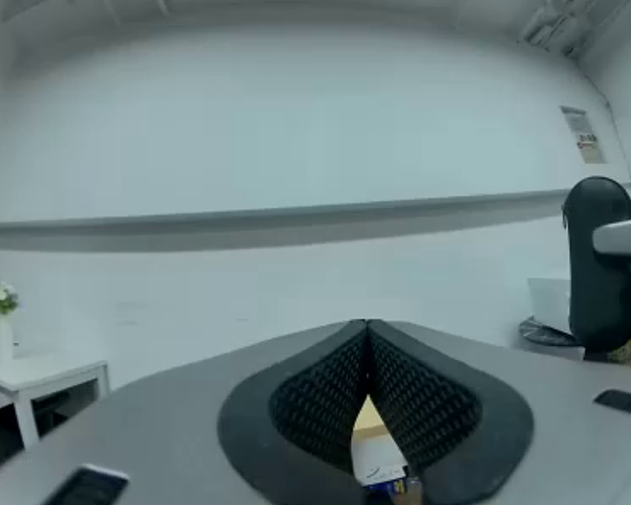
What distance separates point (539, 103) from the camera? about 1.32 meters
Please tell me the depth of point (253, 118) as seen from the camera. about 1.26 meters
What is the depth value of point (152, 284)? about 1.32 meters
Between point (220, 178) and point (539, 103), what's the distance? about 2.38 meters
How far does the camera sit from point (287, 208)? about 1.23 meters
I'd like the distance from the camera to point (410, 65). about 1.33 meters
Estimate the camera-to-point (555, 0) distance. about 0.90 meters
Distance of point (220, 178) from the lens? about 1.22 meters
